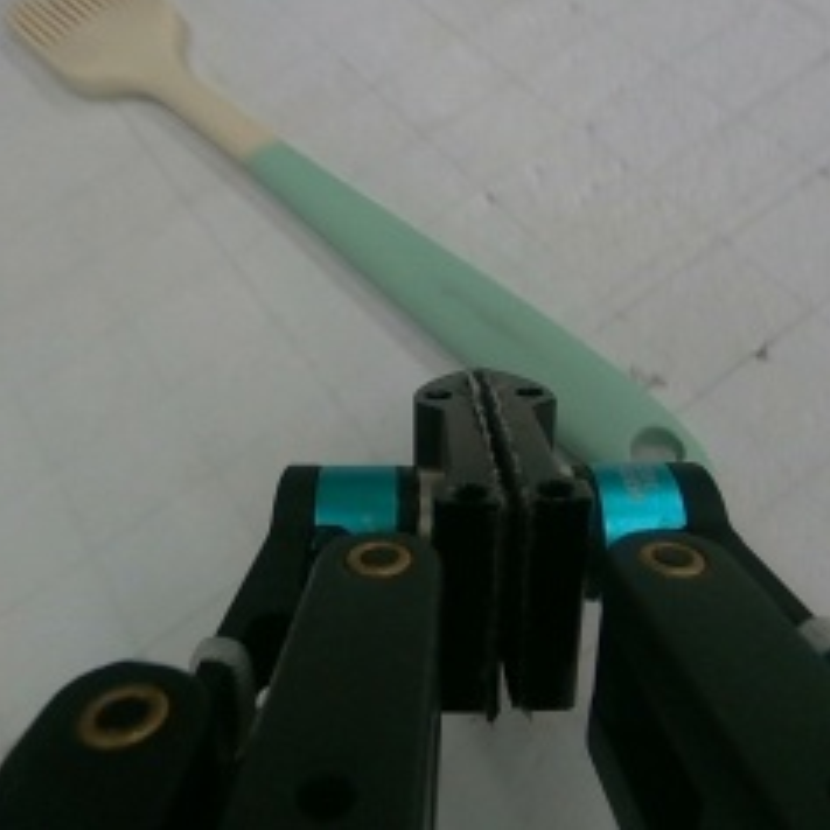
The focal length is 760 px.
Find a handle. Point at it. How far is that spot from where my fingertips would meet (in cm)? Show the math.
Where the fingertips would meet: pixel (459, 453), depth ≈ 11.2 cm
Handle: pixel (474, 313), depth ≈ 13.5 cm
Ahead = object depth - fingertip depth = 13.5 - 11.2 = 2.3 cm
Right of the fingertips ≈ 0.5 cm
Down from the fingertips ≈ -2.3 cm
Total distance = sqrt(ahead^2 + right^2 + down^2) = sqrt(2.3^2 + 0.5^2 + (-2.3)^2) = 3.3 cm
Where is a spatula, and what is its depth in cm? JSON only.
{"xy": [106, 33], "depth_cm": 19.3}
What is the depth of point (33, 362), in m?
0.148
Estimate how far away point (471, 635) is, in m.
0.078
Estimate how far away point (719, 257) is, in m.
0.133
